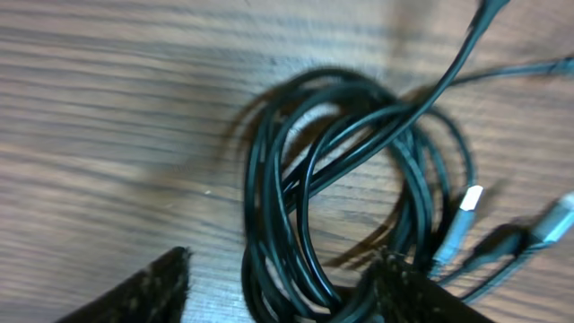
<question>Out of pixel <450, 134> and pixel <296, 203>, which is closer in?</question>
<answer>Pixel <296, 203>.</answer>
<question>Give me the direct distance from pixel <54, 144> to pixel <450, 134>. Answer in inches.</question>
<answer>8 inches.</answer>
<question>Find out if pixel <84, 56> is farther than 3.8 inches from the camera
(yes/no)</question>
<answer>Yes.</answer>
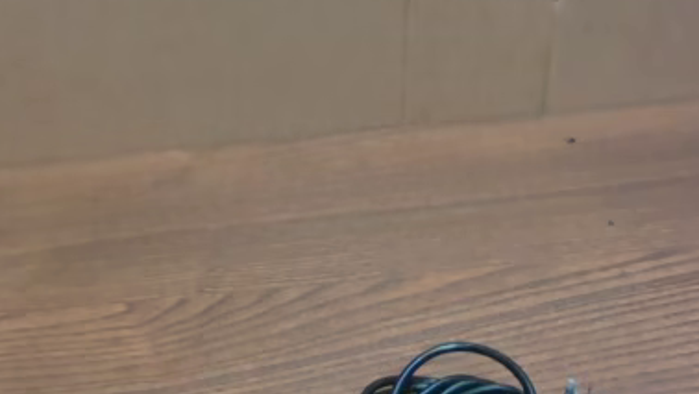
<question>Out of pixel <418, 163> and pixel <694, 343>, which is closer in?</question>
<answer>Pixel <694, 343>.</answer>
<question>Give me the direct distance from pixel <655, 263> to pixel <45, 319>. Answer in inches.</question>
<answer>16 inches.</answer>
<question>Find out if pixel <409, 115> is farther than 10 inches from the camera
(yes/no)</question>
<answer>Yes.</answer>
